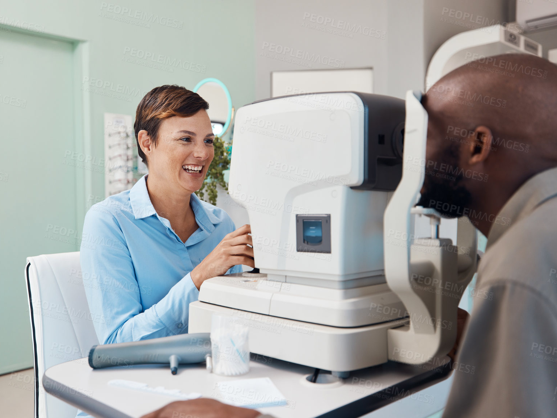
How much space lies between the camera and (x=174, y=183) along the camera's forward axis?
1.46 m

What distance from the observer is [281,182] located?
945 millimetres

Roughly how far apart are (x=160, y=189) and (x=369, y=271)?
31.0 inches

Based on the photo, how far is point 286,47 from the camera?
11.2 ft

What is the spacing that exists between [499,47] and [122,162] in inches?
90.5

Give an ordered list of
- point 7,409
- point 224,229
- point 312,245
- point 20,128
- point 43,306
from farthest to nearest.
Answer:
point 20,128, point 7,409, point 224,229, point 43,306, point 312,245

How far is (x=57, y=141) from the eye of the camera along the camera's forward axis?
299cm

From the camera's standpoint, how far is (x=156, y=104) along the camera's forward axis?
4.74ft

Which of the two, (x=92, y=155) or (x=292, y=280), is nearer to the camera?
(x=292, y=280)

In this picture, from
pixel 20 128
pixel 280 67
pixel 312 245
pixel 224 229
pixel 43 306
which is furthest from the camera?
pixel 280 67

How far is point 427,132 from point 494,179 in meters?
0.15

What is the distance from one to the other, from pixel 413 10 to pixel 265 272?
2245 millimetres

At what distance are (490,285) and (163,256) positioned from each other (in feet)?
3.35

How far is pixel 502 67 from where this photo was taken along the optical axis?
26.7 inches

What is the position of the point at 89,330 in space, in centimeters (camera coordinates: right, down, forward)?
(-52, 33, 132)

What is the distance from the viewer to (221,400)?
776 millimetres

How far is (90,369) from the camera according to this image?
3.12ft

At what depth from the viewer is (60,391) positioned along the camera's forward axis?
868 mm

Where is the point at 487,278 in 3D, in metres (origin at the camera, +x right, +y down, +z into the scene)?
(0.23, 0.08, 0.53)

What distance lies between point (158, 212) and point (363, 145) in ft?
2.66

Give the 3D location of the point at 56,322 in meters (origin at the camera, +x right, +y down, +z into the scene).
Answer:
(-0.58, 0.30, 1.25)

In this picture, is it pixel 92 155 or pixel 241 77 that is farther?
pixel 241 77

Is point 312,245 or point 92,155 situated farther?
point 92,155
